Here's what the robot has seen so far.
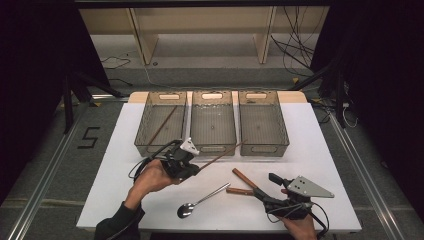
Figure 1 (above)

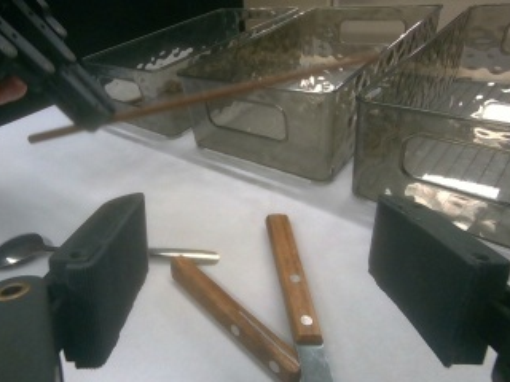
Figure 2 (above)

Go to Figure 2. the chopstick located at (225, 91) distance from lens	279 mm
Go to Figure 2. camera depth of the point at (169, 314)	198 mm
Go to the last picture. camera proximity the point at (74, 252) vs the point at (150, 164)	the point at (74, 252)
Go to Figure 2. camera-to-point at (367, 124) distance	225 mm
